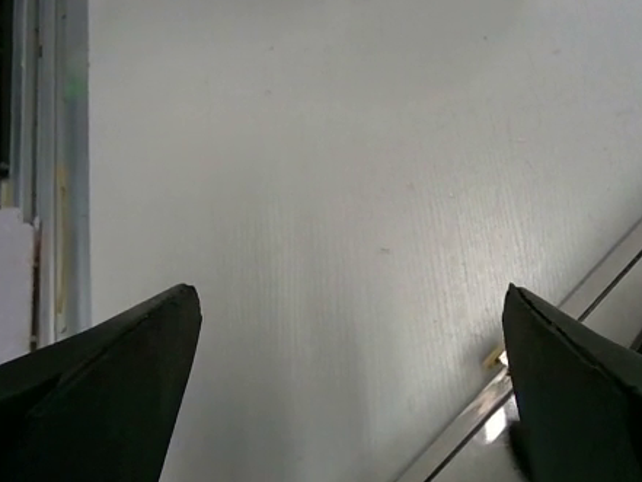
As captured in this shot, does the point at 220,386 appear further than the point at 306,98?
No

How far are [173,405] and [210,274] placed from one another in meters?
0.27

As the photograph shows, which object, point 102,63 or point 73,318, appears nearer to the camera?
point 73,318

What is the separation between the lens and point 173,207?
41.0 cm

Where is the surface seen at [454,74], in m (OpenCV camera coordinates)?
(0.096, -0.119, 0.401)

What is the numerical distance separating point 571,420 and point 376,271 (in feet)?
0.94

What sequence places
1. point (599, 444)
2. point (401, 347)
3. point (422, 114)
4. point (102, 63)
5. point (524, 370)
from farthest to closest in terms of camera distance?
point (102, 63) > point (422, 114) > point (401, 347) > point (524, 370) > point (599, 444)

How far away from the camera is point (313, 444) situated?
367mm

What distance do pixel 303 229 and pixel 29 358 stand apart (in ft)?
0.98

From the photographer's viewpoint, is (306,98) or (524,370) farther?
(306,98)

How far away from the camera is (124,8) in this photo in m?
0.45

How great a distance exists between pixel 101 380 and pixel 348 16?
0.38m

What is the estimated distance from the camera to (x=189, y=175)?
0.41m

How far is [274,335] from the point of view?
0.38 meters

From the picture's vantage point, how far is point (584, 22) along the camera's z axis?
1.298 ft

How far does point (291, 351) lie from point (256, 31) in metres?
0.23

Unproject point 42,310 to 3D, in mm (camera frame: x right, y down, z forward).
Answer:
(-190, 48, 409)

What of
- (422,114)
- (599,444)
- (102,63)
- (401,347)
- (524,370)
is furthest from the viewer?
(102,63)

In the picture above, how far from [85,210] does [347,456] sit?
251 mm

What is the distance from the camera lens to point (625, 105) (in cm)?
38.0

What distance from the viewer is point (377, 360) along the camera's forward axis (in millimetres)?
371

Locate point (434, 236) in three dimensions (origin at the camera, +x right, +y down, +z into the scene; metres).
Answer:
(0.077, -0.003, 0.382)

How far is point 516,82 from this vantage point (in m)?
0.39
